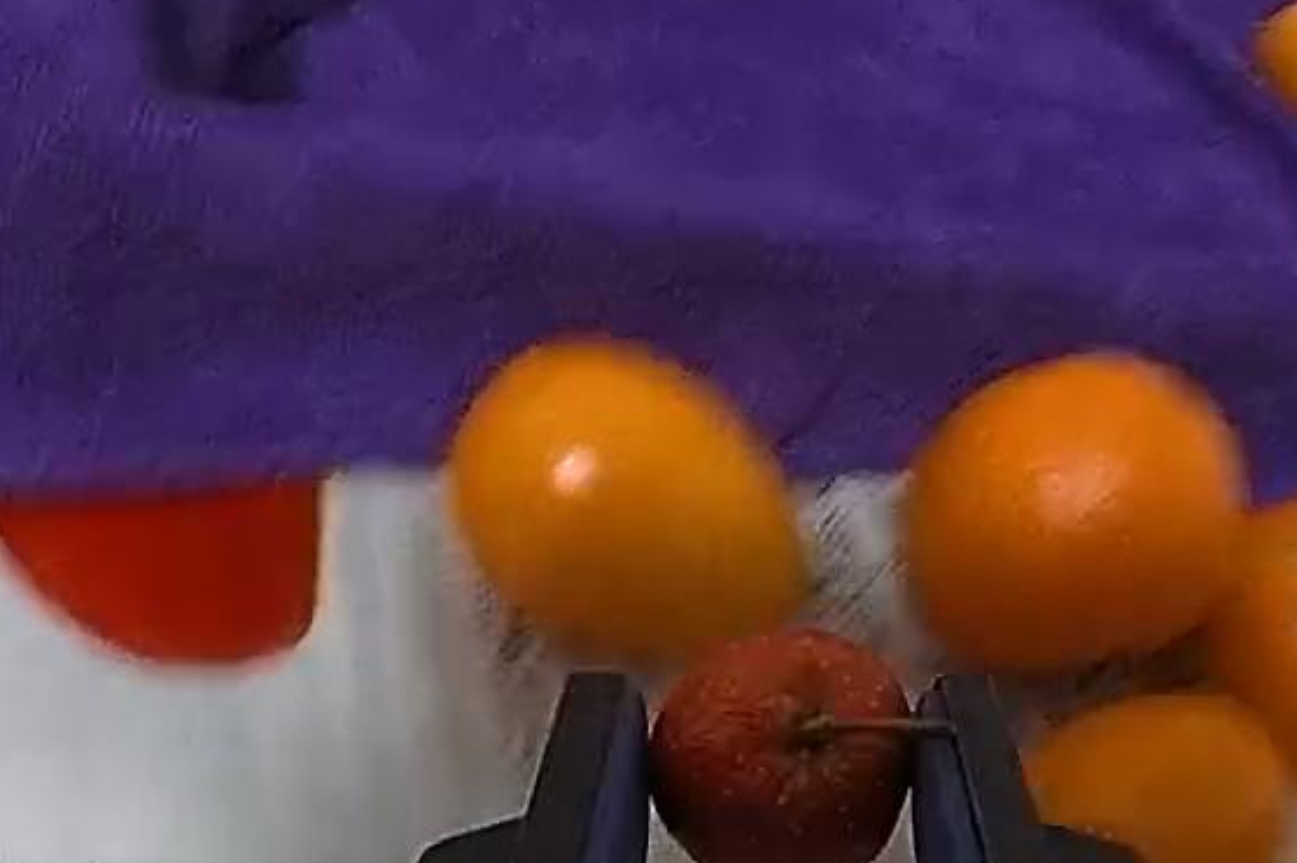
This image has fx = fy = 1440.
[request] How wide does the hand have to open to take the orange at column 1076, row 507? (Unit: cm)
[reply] 4.4 centimeters.
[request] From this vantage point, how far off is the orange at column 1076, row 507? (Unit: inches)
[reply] 6.3 inches.
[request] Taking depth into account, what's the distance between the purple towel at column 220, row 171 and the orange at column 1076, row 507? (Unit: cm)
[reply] 10.1 centimeters.
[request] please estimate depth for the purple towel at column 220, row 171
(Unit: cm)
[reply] 14.1 centimeters.
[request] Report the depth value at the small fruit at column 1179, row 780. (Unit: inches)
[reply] 5.8 inches.
